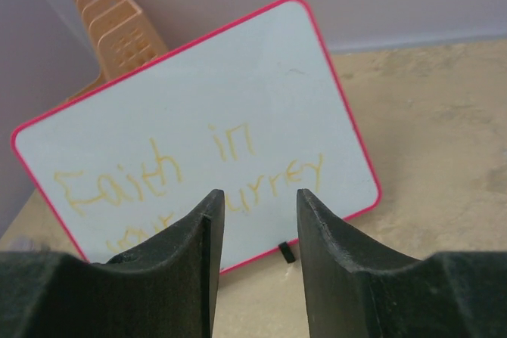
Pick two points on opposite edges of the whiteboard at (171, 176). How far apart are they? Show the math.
True size ≈ 41.5 cm
Endpoints: (64, 227), (344, 95)
Size in the image = √((344 - 64)² + (227 - 95)²) = 310 px
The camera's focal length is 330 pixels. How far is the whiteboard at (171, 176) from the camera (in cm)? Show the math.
Distance = focal length × true size / size in the image = 330 × 41.5 / 310 = 44.2 cm
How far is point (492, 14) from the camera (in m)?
0.589
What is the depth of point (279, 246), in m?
0.461
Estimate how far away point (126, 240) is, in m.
0.455
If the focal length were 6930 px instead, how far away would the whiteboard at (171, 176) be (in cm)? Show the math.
Distance = focal length × true size / size in the image = 6930 × 41.5 / 310 = 927.7 cm
